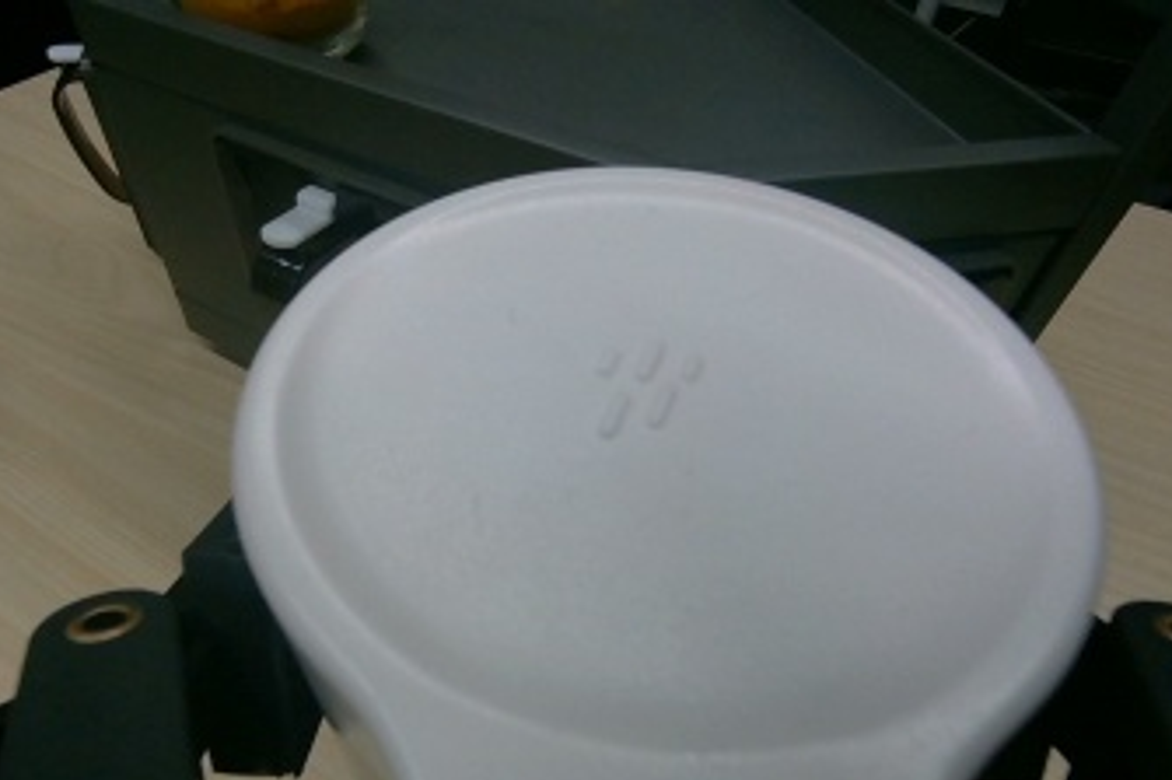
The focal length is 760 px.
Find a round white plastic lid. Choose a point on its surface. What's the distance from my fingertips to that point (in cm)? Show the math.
Where the fingertips would meet: at (590, 463), depth ≈ 11.2 cm
Round white plastic lid: at (666, 473), depth ≈ 7.4 cm
Ahead = object depth - fingertip depth = 7.4 - 11.2 = -3.8 cm
Right of the fingertips ≈ 0.4 cm
Down from the fingertips ≈ -0.1 cm
Total distance = √(ahead² + right² + down²) = √((-3.8)² + 0.4² + (-0.1)²) = 3.8 cm
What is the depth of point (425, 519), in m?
0.070
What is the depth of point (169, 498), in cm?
27.2
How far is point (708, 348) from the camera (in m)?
0.083
